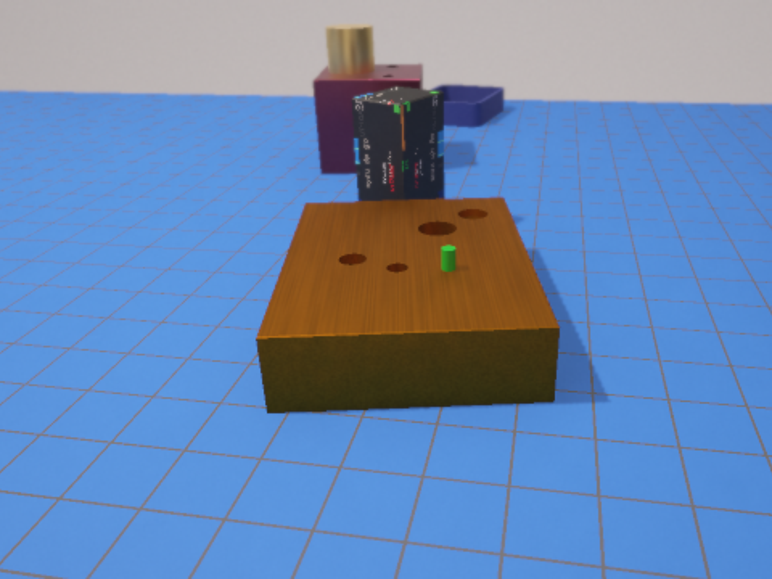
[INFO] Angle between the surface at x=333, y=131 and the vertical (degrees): 0
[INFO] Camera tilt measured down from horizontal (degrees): 26
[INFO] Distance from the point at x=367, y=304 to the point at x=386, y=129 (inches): 5.3
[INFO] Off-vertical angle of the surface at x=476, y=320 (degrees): 89
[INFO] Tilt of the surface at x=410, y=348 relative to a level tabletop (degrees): 90
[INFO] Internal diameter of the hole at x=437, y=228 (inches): 0.7
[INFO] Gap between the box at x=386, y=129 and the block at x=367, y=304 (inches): 0.4
